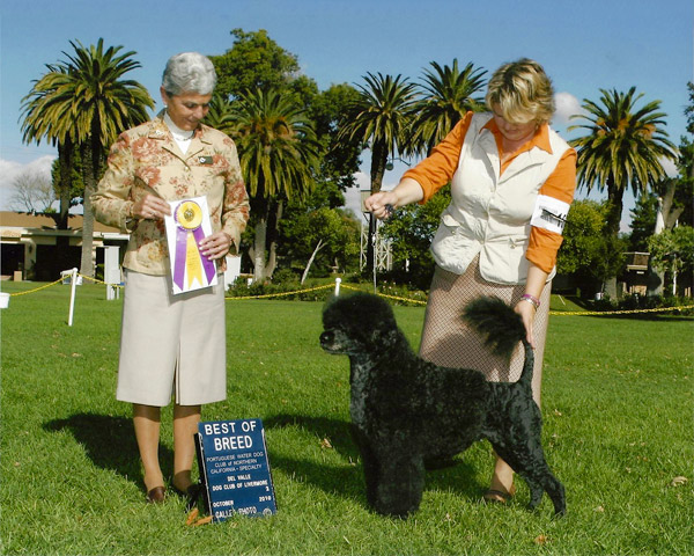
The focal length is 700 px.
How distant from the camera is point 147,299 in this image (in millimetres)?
3729

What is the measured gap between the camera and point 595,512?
3.74m

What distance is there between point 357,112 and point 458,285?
41309mm

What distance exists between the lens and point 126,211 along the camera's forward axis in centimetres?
367

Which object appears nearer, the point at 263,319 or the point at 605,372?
the point at 605,372

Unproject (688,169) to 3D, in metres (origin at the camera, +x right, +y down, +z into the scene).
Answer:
(21.34, -6.75, 43.56)

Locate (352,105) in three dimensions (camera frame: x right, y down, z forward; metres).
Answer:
(0.33, -10.83, 44.00)

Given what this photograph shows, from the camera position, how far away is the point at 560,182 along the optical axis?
3730mm

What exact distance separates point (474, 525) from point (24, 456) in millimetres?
2901

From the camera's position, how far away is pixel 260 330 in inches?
575

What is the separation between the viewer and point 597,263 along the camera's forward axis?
39.0 metres

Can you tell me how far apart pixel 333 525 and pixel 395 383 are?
0.78 metres

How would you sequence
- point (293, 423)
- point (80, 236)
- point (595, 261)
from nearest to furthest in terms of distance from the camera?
1. point (293, 423)
2. point (595, 261)
3. point (80, 236)

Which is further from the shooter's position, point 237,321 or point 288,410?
point 237,321

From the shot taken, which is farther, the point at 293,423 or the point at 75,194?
the point at 75,194

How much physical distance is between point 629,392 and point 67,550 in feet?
22.9

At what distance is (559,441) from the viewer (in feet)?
17.5

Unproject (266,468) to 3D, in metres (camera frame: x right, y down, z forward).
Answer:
(-0.43, 1.01, 3.71)

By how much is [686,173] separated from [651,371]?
125 ft

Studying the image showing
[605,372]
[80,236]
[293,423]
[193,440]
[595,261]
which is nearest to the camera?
[193,440]

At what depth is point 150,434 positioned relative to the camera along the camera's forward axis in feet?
12.6

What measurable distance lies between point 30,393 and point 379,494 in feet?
14.5

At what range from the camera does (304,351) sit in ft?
37.3
